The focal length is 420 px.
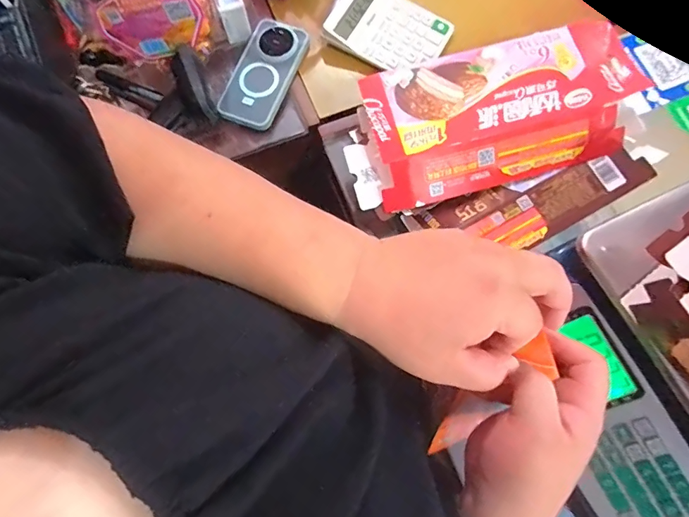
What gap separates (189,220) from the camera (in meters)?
0.238

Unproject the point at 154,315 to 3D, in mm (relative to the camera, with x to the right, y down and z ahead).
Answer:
(-113, 34, 252)

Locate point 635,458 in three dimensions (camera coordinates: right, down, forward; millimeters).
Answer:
(295, 203, 430)

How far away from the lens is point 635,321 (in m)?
0.402

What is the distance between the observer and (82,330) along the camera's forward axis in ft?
0.800

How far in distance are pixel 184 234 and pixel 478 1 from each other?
1.077 metres

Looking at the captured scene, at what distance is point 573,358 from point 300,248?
20.2 cm

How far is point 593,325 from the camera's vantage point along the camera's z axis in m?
0.446

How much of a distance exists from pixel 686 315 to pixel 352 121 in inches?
17.07

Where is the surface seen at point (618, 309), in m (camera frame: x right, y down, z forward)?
(0.272, 0.051, 0.420)

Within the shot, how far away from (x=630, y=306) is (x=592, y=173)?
0.637 ft

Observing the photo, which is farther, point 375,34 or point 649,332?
point 375,34

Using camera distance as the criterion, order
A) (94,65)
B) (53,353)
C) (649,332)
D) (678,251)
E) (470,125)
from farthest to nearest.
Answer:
1. (94,65)
2. (470,125)
3. (649,332)
4. (678,251)
5. (53,353)

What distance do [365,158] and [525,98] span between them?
0.198 meters

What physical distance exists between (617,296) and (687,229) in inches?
3.58

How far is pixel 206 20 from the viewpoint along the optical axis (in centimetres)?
56.9

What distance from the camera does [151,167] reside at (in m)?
0.230

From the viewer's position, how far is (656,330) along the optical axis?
1.269 ft

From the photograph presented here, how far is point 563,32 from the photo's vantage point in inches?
20.20

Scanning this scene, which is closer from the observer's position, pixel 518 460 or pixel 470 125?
pixel 518 460

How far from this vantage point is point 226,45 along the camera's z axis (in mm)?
613

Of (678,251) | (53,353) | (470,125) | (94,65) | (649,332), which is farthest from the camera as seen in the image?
(94,65)

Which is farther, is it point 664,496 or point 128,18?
point 128,18
